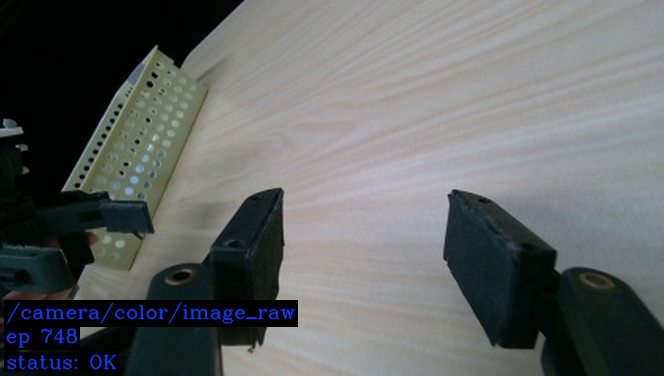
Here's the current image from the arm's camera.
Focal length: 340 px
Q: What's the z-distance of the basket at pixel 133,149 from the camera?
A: 0.410 m.
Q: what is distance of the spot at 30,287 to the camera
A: 0.184 m.
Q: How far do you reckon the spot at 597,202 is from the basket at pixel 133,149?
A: 0.446 m.
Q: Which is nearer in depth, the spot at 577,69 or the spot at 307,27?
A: The spot at 577,69.
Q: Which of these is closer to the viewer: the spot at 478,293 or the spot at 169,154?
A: The spot at 478,293.
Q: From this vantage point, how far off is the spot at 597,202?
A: 0.105 m.
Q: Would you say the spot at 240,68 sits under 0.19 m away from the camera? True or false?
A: False.
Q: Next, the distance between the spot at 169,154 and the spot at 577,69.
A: 0.435 m.
